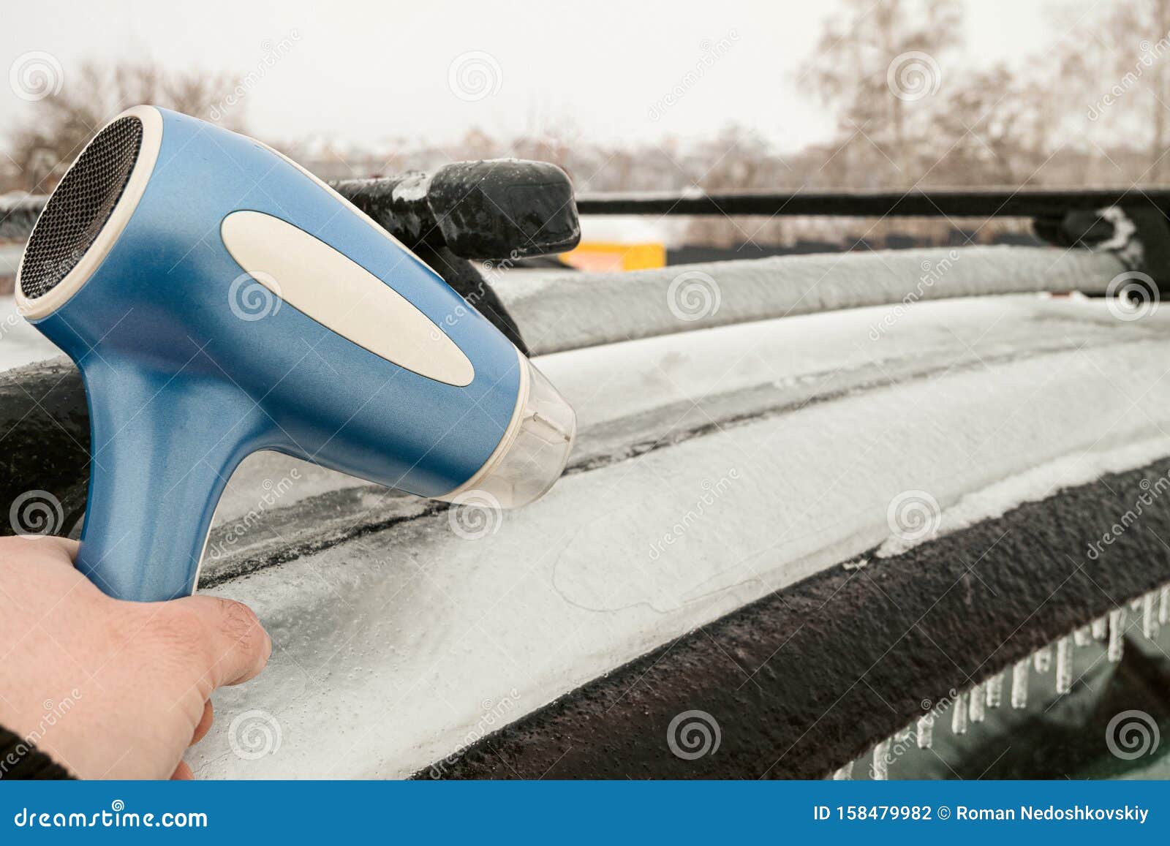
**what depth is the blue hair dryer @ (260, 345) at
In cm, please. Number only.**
38.7

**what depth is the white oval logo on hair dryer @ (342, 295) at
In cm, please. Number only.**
39.3

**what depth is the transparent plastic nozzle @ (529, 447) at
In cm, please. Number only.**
44.9

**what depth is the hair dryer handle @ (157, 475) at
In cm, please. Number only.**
39.8

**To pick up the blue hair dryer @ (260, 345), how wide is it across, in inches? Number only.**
7.6

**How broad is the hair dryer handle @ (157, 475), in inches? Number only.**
1.8

